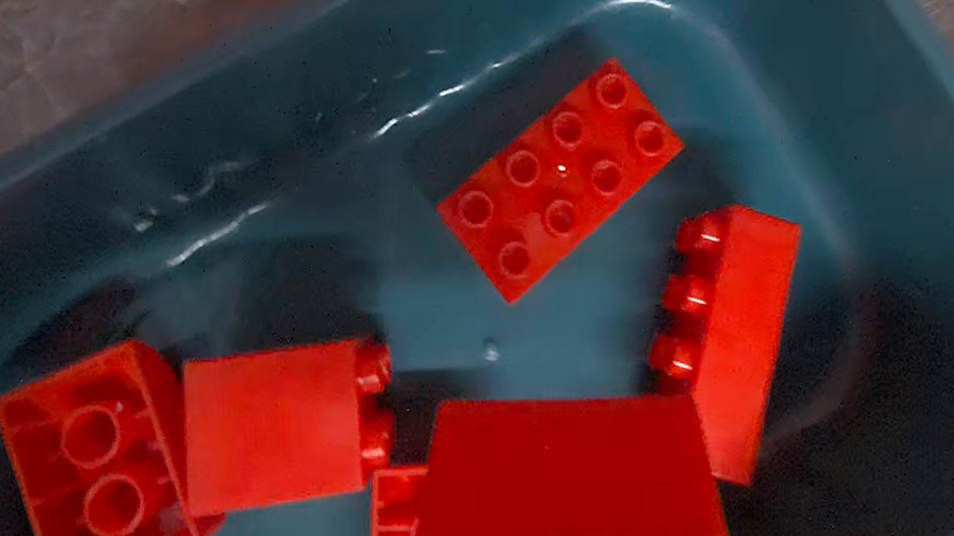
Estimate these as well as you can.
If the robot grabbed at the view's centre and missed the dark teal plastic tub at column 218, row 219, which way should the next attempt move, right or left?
left
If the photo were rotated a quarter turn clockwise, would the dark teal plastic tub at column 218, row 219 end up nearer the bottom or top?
top
